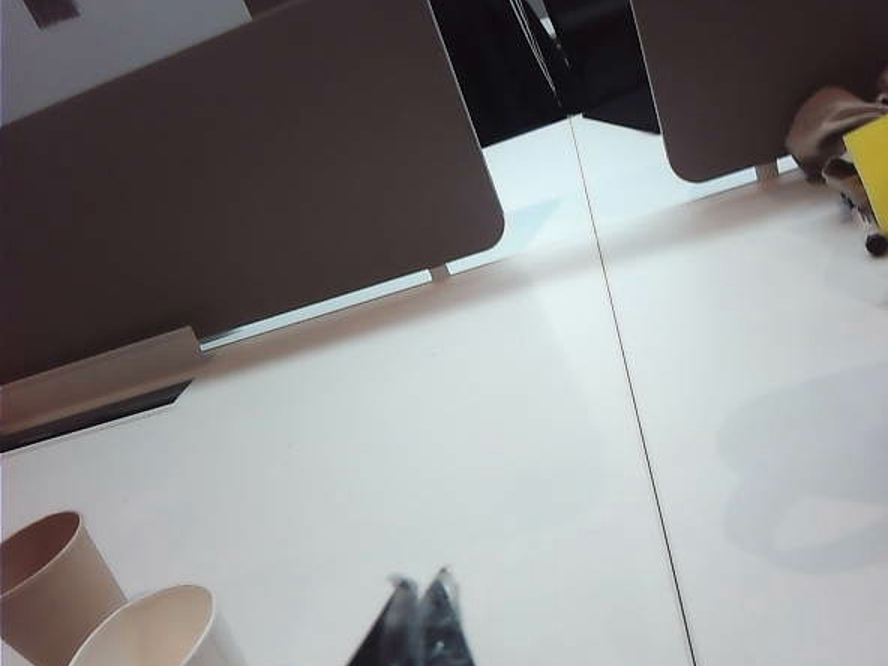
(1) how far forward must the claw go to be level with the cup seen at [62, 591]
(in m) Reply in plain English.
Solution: The remaining forward travel before the fingers are even with the cup seen at [62, 591] is 0.184 meters.
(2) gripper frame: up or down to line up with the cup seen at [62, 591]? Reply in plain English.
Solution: In gripper coordinates, pointing straight at the cup seen at [62, 591] requires the gripper to move down.
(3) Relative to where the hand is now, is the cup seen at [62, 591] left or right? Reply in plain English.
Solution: From the hand's current position, the cup seen at [62, 591] is to the left.
